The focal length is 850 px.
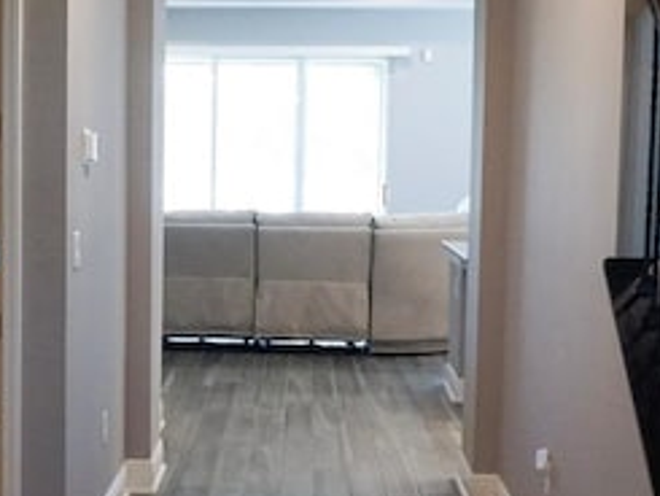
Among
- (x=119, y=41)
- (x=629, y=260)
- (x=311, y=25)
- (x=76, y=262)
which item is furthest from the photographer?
(x=311, y=25)

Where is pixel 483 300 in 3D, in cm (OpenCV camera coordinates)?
(63, 21, 350)

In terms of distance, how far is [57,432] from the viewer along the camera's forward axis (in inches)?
104

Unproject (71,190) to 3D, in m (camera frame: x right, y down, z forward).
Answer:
(-0.80, -0.18, 2.61)

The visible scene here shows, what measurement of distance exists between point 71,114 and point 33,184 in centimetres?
24

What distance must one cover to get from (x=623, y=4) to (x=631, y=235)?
0.59 meters

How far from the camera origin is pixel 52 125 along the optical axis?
2525mm

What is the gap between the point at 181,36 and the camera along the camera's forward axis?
27.4ft

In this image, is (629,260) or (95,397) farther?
(95,397)

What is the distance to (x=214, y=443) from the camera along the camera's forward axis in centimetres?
414

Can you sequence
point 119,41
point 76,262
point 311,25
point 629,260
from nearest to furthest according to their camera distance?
point 629,260, point 76,262, point 119,41, point 311,25

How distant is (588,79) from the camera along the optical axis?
2390 millimetres

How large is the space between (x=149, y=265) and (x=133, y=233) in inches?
6.0

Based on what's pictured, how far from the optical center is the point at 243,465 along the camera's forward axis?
389 cm

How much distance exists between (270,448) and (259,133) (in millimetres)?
5254

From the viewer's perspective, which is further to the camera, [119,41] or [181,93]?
[181,93]

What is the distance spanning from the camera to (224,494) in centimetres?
357

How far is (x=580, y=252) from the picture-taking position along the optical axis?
247cm

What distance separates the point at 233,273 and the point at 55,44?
132 inches

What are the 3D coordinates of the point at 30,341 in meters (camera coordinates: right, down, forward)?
(-0.90, 0.27, 2.59)

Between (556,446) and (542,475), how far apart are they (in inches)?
7.7

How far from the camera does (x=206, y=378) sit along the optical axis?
17.1 feet

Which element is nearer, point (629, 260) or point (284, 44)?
point (629, 260)
